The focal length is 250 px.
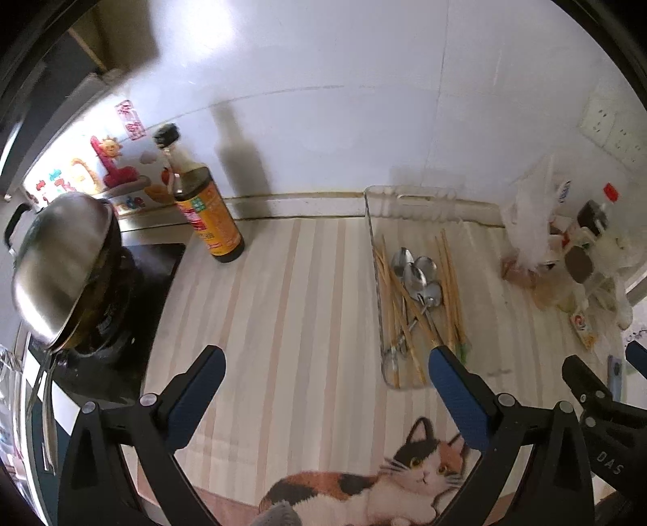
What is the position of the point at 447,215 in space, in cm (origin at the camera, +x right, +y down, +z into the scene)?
(21.1, -9.9, 38.9)

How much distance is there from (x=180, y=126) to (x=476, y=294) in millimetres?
515

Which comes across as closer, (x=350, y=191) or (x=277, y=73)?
(x=277, y=73)

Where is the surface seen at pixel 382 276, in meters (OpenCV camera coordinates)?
(0.082, 0.006, 0.355)

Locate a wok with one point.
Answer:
[61,267]

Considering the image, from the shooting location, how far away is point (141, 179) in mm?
363

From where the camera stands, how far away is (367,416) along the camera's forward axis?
26.3 centimetres

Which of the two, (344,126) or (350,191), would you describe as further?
(350,191)

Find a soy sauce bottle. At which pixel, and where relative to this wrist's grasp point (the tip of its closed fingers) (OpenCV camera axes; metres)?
(206, 215), offset (-0.159, -0.112, 0.169)

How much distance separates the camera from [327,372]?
0.295m

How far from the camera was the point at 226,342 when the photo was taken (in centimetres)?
32.3

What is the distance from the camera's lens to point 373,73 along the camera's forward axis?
217mm

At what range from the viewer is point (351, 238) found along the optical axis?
1.290 feet

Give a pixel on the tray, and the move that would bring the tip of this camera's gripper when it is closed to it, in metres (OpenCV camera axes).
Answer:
[374,227], offset (0.080, -0.109, 0.269)

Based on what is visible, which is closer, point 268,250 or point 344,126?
point 344,126

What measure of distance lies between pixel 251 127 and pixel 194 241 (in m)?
0.240

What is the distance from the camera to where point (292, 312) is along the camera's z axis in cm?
34.0

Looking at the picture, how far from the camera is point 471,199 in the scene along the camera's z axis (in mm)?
365

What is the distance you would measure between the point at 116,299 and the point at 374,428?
41.1 centimetres

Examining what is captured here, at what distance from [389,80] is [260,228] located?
31.2 cm
